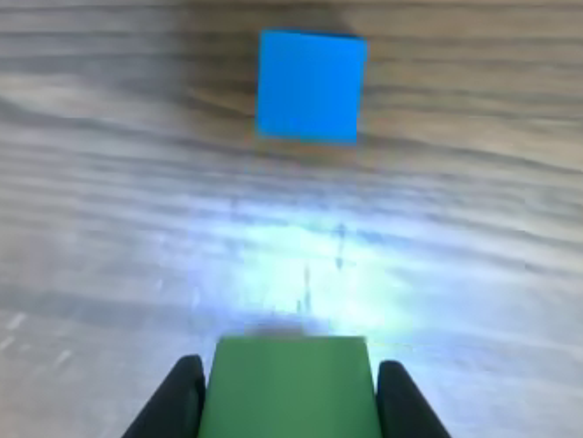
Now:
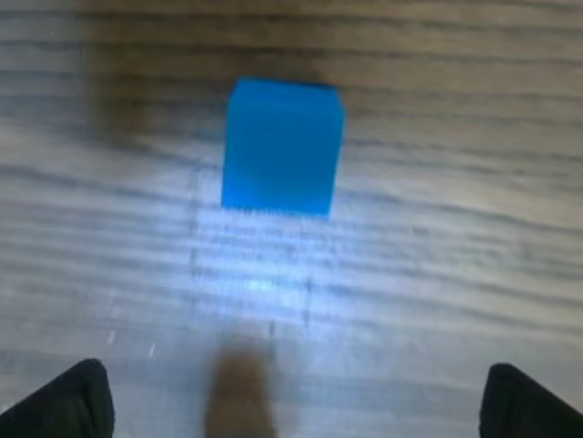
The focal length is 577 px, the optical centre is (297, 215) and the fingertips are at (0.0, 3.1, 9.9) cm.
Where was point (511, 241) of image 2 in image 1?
[536, 186]
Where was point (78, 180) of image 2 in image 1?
[135, 131]
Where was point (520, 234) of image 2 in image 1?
[544, 178]
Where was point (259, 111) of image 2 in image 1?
[289, 53]
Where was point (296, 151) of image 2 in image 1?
[323, 79]
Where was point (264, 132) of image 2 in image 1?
[295, 69]
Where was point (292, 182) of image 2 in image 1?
[320, 109]
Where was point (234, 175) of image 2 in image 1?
[268, 107]
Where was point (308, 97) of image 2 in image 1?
[334, 42]
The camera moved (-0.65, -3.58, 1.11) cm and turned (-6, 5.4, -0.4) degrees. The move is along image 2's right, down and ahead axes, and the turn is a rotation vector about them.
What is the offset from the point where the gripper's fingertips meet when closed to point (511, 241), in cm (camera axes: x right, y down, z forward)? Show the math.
Same point in image 1: (536, 186)
Lens distortion: small
Without the rotation = (536, 186) rotated by (6, -5.4, 0.4) degrees = (477, 128)
Shift in y = 128 - 241 = -113 px
Pixels from centre = 128 - 215 = -87 px
Depth = (focal length * move down - pixels from centre * move ahead) / shift = (577 * (-3.58) - (-87) * 1.11) / (-113) = (-2065.66 - (-96.57)) / (-113) = -1969.09 / (-113) = 17.4 cm
Right of the camera = (x - centre x) * depth / focal length = (511 - 297) * 17.4 / 577 = 6.5 cm
Down from the camera = (y - centre y) * depth / focal length = (241 - 215) * 17.4 / 577 = 0.8 cm
Offset = (right, down, depth) - fingertips = (6.5, 0.8, 17.4) - (0.0, 3.1, 9.9) = (6.5, -2.3, 7.5) cm
Between the fingers? no
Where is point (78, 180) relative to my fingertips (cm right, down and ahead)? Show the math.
Same point in image 1: (135, 131)
Lens distortion: small
Without the rotation = (135, 131) rotated by (6, -5.4, 0.4) degrees = (71, 63)
Shift in y = 63 - 180 = -117 px
Pixels from centre = 63 - 215 = -152 px
Depth = (focal length * move down - pixels from centre * move ahead) / shift = (577 * (-3.58) - (-152) * 1.11) / (-117) = (-2065.66 - (-168.72)) / (-117) = -1896.94 / (-117) = 16.2 cm
Right of the camera = (x - centre x) * depth / focal length = (78 - 297) * 16.2 / 577 = -6.1 cm
Down from the camera = (y - centre y) * depth / focal length = (180 - 215) * 16.2 / 577 = -1.0 cm
Offset = (right, down, depth) - fingertips = (-6.1, -1.0, 16.2) - (0.0, 3.1, 9.9) = (-6.1, -4.1, 6.3) cm
Between the fingers? no
